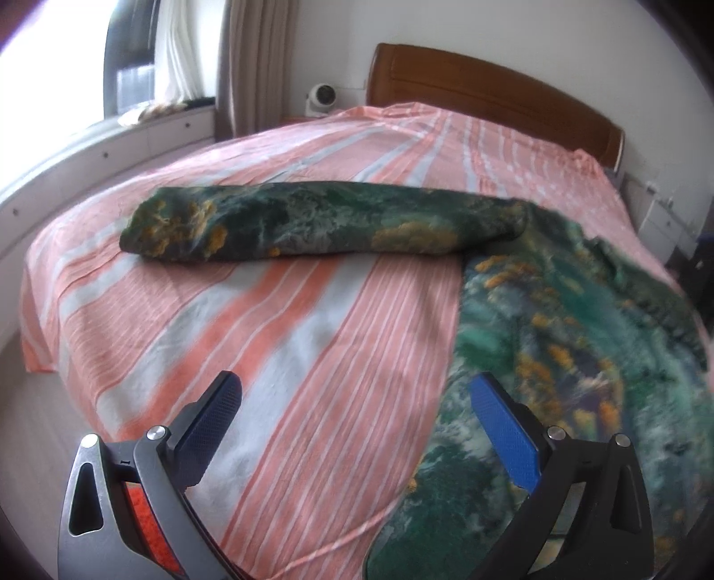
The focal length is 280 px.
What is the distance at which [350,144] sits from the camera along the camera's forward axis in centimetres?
53.9

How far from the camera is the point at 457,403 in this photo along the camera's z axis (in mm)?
131

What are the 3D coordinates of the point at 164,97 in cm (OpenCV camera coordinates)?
(-131.9, -139.5, 118.6)

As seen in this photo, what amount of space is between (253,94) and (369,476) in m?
2.001

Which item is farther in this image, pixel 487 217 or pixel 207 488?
pixel 487 217

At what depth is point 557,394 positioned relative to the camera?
130mm

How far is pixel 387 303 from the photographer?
0.695ft

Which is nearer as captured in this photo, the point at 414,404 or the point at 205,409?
the point at 205,409

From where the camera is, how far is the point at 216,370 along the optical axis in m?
0.150

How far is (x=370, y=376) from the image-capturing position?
0.537 ft

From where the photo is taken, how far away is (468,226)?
0.260 m

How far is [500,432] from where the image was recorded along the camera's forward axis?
2.99 inches

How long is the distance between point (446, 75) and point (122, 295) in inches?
77.04

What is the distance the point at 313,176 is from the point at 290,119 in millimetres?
1797

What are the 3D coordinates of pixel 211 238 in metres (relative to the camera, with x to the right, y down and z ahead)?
(-0.122, -0.050, 0.209)

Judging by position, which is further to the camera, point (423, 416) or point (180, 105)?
point (180, 105)

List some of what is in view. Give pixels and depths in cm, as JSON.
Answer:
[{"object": "brown wooden headboard", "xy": [491, 94], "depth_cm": 122.2}]

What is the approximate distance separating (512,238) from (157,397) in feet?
1.204
